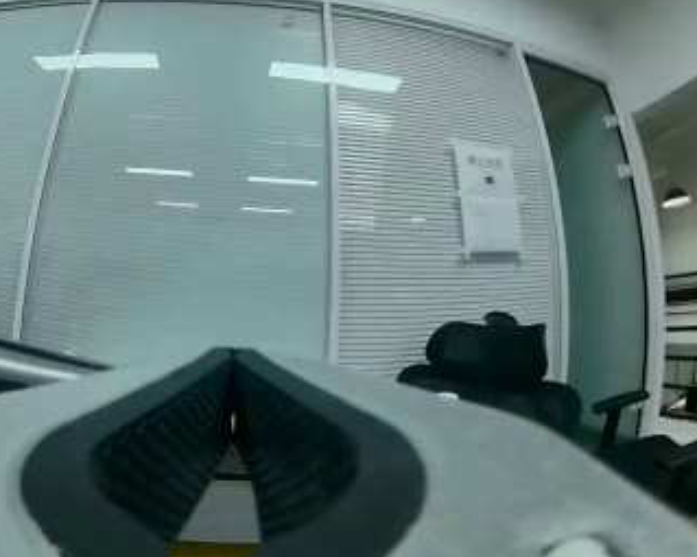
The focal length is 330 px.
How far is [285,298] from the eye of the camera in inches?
45.78

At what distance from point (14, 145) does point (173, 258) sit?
0.843m

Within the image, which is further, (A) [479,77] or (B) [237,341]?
(A) [479,77]

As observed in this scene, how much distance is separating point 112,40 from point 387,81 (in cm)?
126.8

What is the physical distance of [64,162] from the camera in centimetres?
86.2

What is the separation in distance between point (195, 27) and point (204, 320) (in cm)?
124.0

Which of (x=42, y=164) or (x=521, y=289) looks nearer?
(x=42, y=164)

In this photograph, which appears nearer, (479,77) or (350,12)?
(350,12)

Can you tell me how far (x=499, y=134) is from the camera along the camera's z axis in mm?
1535

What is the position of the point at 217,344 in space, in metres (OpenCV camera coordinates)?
(-0.429, 0.239, 1.084)

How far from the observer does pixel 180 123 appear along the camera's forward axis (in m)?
1.022

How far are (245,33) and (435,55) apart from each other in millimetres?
955

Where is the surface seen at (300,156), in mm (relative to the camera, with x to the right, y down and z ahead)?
(-167, -458, 1185)

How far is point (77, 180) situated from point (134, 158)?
0.240 metres

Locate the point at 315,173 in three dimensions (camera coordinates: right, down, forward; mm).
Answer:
(-112, -390, 1205)

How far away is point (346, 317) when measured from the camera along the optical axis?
1238mm

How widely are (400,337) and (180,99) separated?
4.112 ft

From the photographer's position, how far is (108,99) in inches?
35.82

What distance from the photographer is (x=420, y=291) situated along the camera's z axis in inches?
52.92

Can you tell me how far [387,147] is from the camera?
131.7 centimetres

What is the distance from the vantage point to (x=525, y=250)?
5.060 ft
